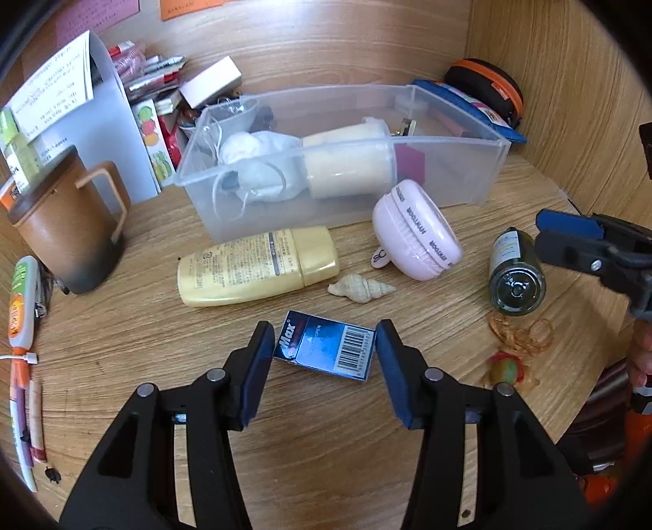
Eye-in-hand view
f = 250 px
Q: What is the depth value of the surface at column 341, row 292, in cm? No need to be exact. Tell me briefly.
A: I'd say 15 centimeters.
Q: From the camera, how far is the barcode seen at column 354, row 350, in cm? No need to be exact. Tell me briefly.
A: It's roughly 11 centimeters from the lens.
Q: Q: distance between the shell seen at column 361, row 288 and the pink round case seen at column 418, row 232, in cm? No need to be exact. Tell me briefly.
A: I get 5 centimeters.
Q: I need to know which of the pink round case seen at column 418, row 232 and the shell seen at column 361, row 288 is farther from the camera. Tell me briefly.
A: That would be the shell.
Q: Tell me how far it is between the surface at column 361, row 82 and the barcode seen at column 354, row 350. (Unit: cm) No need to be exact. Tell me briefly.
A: About 41 centimeters, straight-line.
